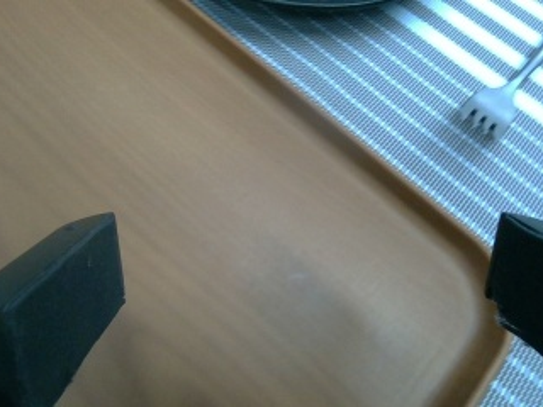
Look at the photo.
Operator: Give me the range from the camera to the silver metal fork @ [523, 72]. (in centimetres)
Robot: 19.6 centimetres.
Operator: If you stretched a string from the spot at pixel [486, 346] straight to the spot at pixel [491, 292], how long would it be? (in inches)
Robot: 2.5 inches.
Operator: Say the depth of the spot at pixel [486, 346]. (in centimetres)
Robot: 13.9 centimetres.
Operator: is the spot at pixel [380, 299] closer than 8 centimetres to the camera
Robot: No.
